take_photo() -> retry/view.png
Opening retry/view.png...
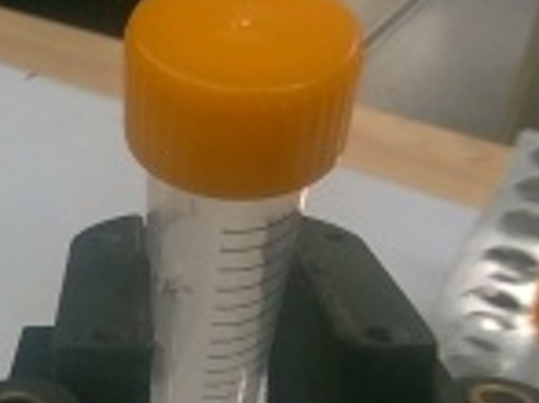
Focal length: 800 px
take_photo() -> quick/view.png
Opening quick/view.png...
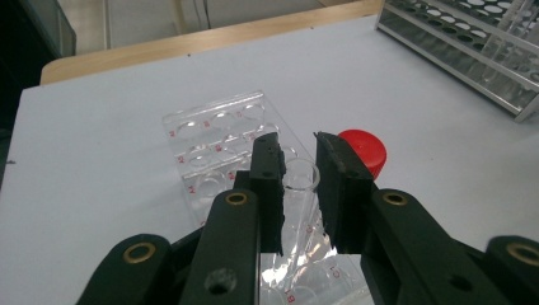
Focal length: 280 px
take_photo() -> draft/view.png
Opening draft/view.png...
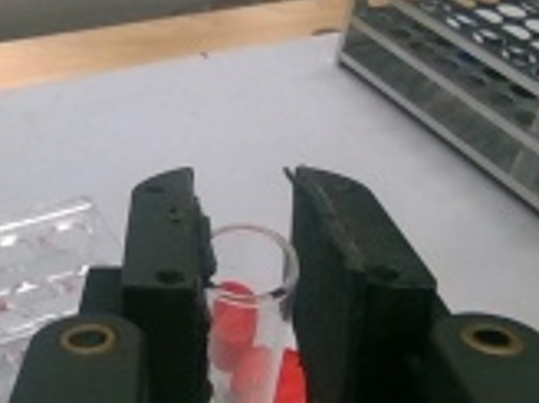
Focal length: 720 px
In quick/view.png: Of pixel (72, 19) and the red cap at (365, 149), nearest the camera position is the red cap at (365, 149).
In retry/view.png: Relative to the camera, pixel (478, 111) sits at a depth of one hundred ninety-three centimetres.
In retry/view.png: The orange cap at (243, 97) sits six centimetres from the camera.
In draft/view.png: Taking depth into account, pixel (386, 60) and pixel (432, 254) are seventeen centimetres apart.
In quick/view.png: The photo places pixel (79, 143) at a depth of twenty-eight centimetres.
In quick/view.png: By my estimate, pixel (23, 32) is one hundred five centimetres from the camera.
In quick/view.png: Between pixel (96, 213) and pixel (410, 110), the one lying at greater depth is pixel (410, 110).
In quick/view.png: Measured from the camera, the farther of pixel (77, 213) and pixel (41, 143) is pixel (41, 143).
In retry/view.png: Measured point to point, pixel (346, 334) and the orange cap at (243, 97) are three centimetres apart.
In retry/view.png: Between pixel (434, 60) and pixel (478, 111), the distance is twenty-six centimetres.
